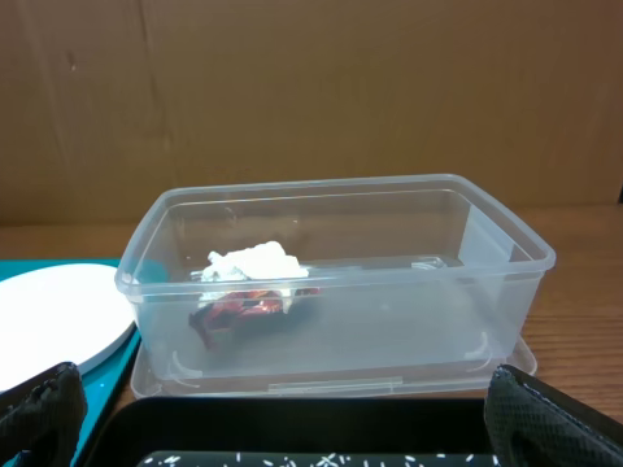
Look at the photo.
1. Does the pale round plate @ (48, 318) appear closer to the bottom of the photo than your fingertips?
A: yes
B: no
B
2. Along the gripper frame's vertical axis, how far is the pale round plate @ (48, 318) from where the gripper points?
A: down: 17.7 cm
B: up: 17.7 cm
A
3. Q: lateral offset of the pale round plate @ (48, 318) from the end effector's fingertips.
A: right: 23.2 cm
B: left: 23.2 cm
B
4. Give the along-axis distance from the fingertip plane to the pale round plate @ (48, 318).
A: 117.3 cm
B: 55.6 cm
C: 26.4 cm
C
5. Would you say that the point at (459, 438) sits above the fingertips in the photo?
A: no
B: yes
A
